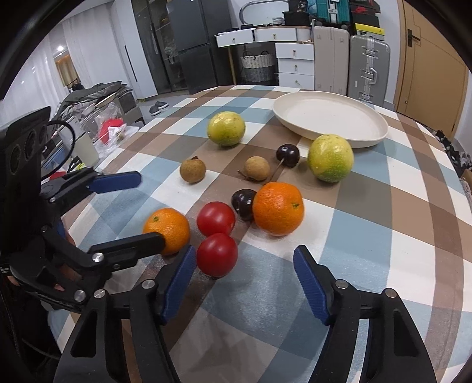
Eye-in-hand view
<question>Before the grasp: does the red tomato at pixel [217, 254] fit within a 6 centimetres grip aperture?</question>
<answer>yes</answer>
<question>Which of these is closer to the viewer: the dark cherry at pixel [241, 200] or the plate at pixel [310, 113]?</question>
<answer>dark cherry</answer>
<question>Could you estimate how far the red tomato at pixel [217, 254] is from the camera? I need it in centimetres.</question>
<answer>11.4</answer>
